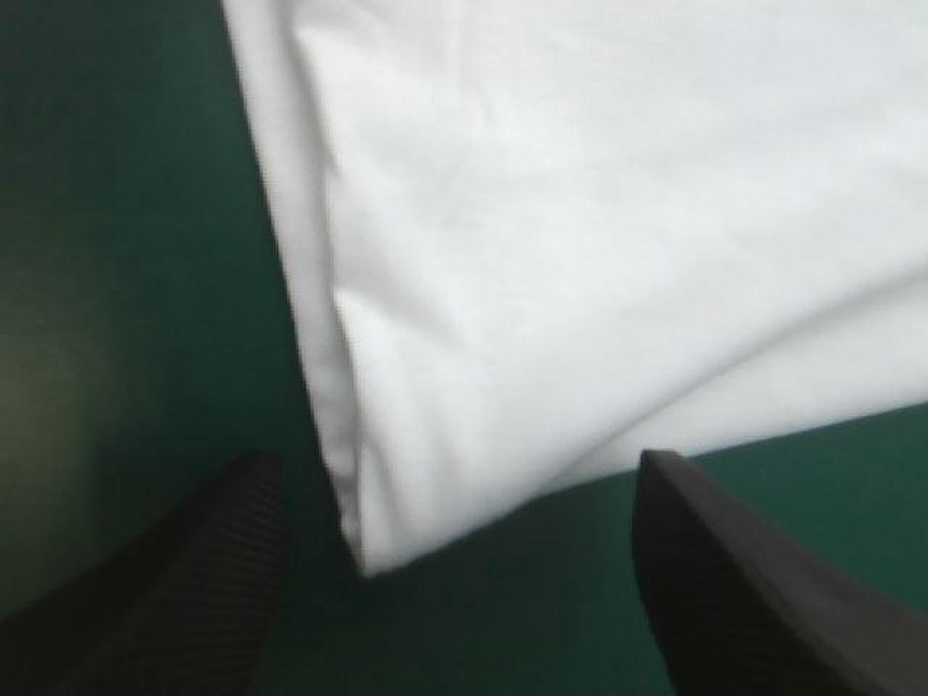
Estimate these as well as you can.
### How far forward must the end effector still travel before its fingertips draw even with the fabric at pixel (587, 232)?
0.027 m

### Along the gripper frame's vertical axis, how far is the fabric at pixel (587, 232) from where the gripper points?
0.039 m up

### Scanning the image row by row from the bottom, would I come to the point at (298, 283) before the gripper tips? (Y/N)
N

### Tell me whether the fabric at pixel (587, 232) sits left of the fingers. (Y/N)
N

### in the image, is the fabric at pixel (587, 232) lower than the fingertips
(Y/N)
N

